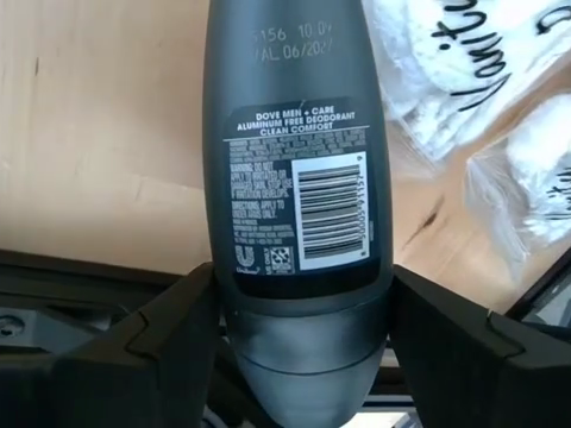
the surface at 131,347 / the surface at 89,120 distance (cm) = 8.6
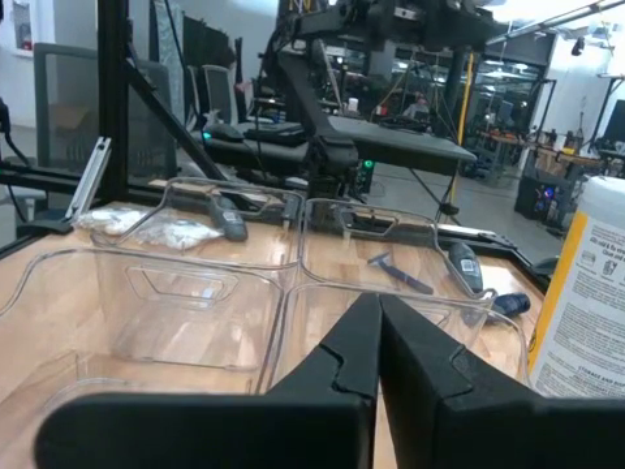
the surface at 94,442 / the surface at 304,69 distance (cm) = 85.8
